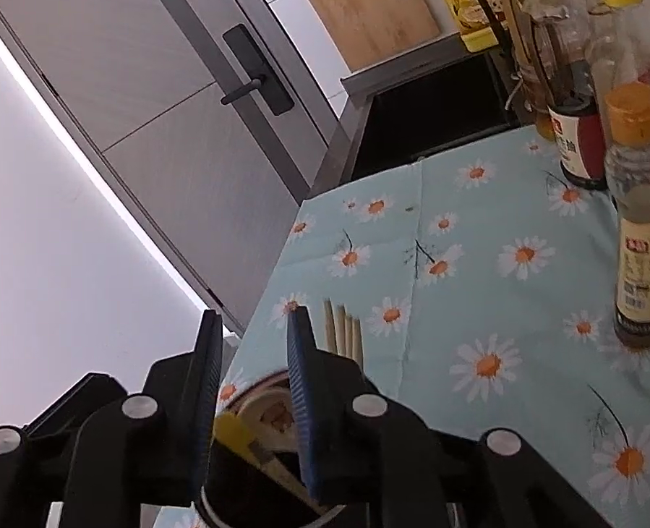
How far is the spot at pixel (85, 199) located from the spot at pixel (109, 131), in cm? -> 30 centimetres
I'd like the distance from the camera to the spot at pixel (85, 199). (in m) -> 1.49 metres
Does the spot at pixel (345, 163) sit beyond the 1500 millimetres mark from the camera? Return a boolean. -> false
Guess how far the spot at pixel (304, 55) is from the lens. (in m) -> 1.07 metres
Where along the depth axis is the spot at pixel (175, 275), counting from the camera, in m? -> 1.83 metres
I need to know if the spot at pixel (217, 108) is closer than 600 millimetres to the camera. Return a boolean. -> false
